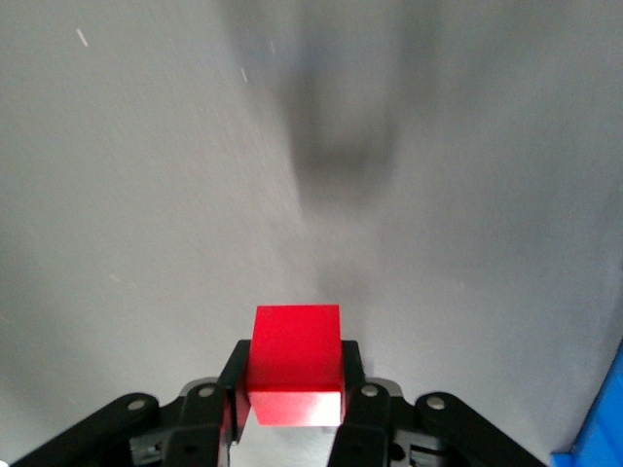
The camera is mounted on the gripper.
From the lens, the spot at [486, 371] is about 30 cm away.
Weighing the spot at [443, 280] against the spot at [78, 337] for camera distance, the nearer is the spot at [443, 280].
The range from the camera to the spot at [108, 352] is 30 cm.
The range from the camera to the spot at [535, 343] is 27 cm.
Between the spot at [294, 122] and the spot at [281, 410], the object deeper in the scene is the spot at [294, 122].
